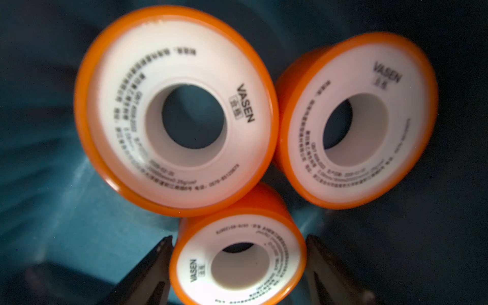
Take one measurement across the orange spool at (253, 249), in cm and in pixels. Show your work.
True size ~ 6.4 cm
Edge pixels: (173, 287), (298, 229)
Size in the image = sqrt((298 - 173)**2 + (287 - 229)**2) = 138 px
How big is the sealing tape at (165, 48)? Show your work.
True size ~ 6.8 cm
Edge pixels: (106, 181), (245, 41)
Size in the image = sqrt((245 - 106)**2 + (181 - 41)**2) = 197 px
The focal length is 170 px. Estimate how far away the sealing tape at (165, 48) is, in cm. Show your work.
Depth = focal length * true size / size in the image = 170 * 6.8 / 197 = 5.9 cm
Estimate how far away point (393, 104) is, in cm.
7.2
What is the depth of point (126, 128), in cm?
6.2
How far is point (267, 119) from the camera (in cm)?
6.6
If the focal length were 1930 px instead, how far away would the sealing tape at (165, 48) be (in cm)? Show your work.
Depth = focal length * true size / size in the image = 1930 * 6.8 / 197 = 66.6 cm
